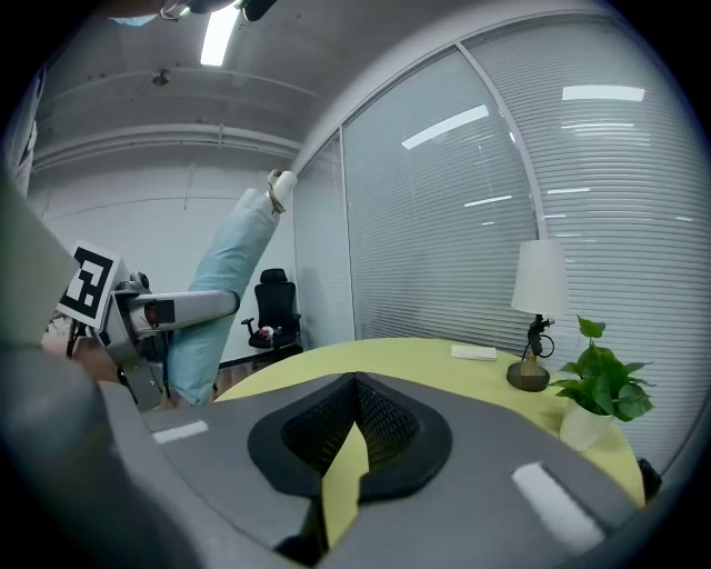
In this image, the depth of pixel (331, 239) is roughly 4 feet.
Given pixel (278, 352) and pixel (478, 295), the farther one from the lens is pixel (278, 352).
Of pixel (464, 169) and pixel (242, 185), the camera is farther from pixel (242, 185).
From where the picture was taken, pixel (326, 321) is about 5 feet away.
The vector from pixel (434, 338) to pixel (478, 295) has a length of 1 foot.
